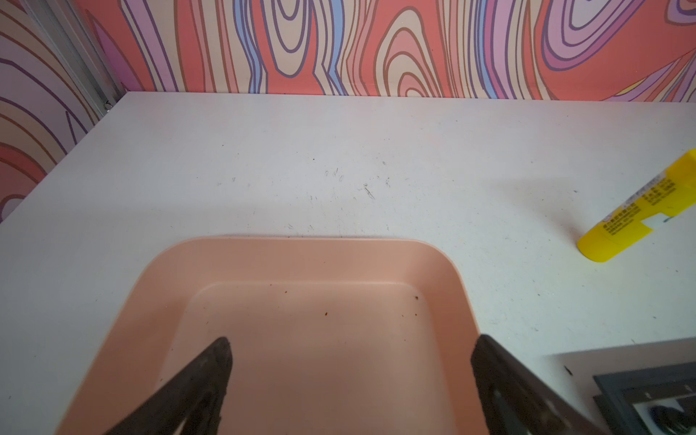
the spot at [327, 413] range from camera ... 0.13 metres
the spot at [233, 82] to the spot at [436, 304] depth separation ... 0.22 metres
measured depth of the spot at [421, 252] ... 0.17 metres
the spot at [309, 165] distance from lens ... 0.27 metres
the spot at [247, 139] z-depth ... 0.29 metres
distance camera to the spot at [527, 257] ... 0.22 metres
d(the spot at [247, 139], the spot at [233, 82]) ... 0.16 metres
